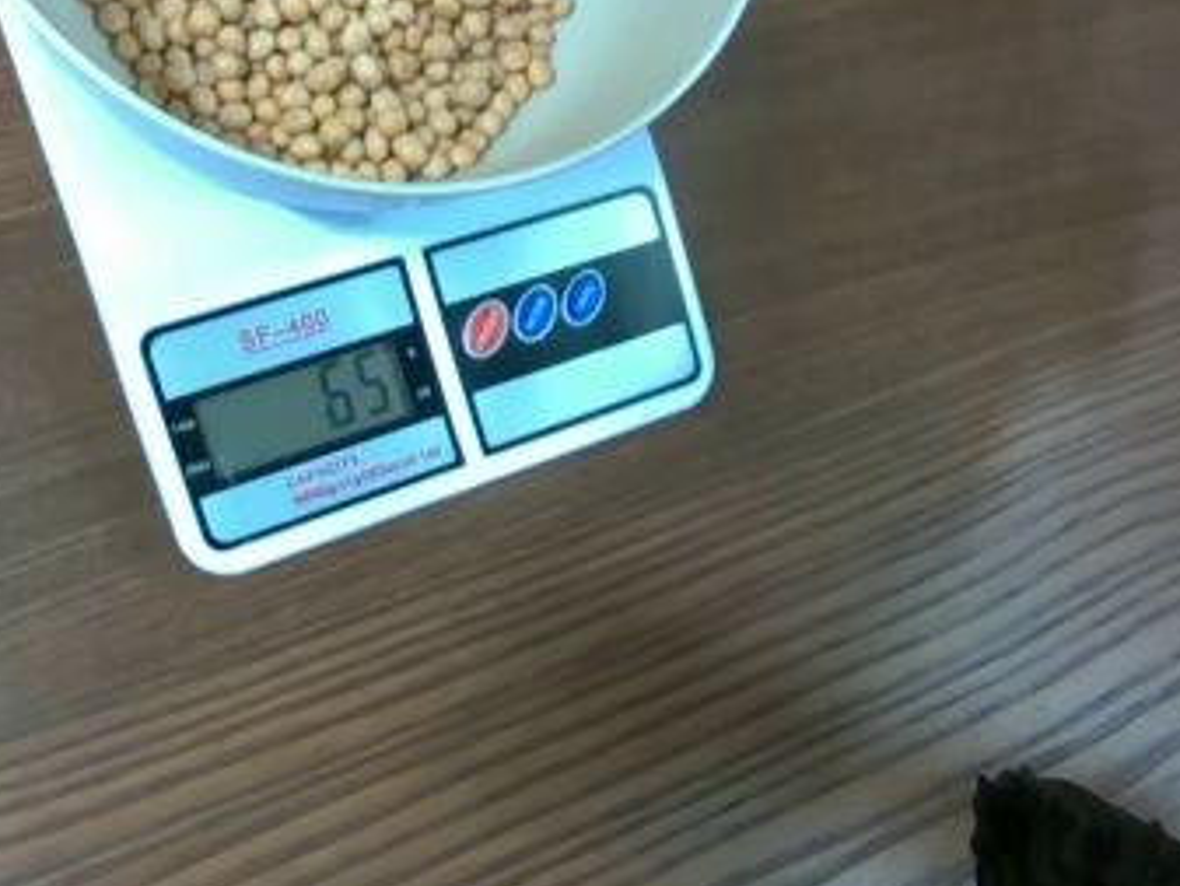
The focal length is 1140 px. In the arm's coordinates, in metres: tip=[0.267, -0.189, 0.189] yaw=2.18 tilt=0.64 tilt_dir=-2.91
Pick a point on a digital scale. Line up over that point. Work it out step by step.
Digital scale: pixel (404, 439)
Spot straight below the gripper: (264, 654)
Offset right in the image ≈ 0.032 m
Offset up in the image ≈ 0.055 m
Image right, in the arm's axes = (cos(yaw), sin(yaw)) = (cos(2.18), sin(2.18)) = (-0.572, 0.820)
Image up, in the arm's axes = (-sin(yaw), cos(yaw)) = (-0.820, -0.572)
Move = offset right · image right + offset up · image up = 0.032 · (-0.572, 0.820) + 0.055 · (-0.820, -0.572) = (-0.063, -0.005) m
Goal = tip + move = (0.267, -0.189) + (-0.063, -0.005) = (0.204, -0.194) m
Distance to move = √((-0.063)² + (-0.005)²) = 0.063 m
Already lined up (within 0.02 m)? 0.063 ≥ 0.02, so no
